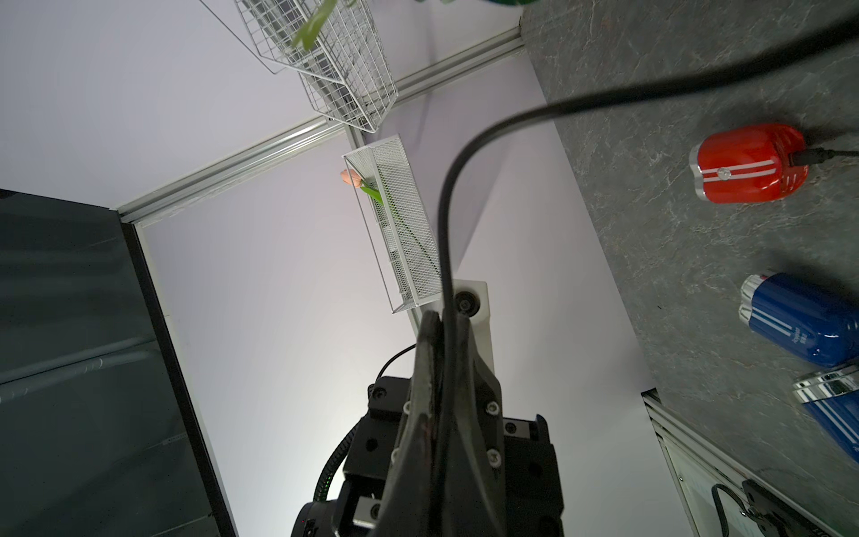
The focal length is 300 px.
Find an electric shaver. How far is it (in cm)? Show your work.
Position in the image: (747, 162)
Opposite edges: (745, 127), (759, 203)
Size in the image = √((759 − 745)² + (203 − 127)²) = 77 px
Physical size ≈ 5.5 cm
Distance = focal length × physical size ÷ size in the image = 300 × 5.5 ÷ 77 = 21.4 cm
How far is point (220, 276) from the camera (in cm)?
69.7
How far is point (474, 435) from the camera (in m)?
0.085
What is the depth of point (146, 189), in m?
0.664
